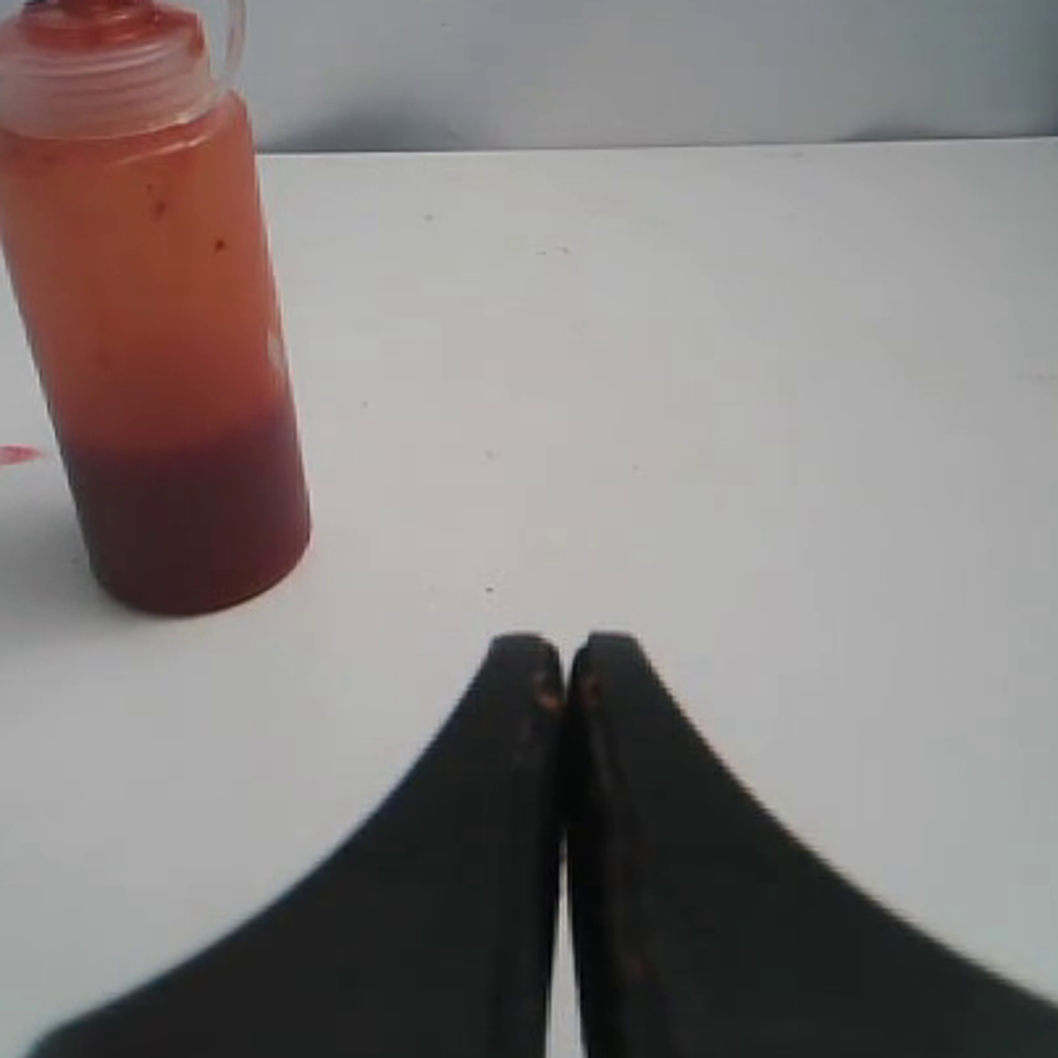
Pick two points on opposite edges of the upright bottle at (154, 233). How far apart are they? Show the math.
Actual size ≈ 6.7 cm
Endpoints: (9, 272), (260, 205)
Apparent size = √((260 - 9)² + (272 - 205)²) = 260 px
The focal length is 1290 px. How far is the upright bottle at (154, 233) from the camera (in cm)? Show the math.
Distance from the camera = focal length × actual size / apparent size = 1290 × 6.7 / 260 = 33.2 cm
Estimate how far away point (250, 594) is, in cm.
40.2
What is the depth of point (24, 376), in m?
0.518
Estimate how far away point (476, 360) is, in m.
0.523
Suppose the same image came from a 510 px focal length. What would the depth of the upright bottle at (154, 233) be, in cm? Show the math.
Distance from the camera = focal length × actual size / apparent size = 510 × 6.7 / 260 = 13.1 cm
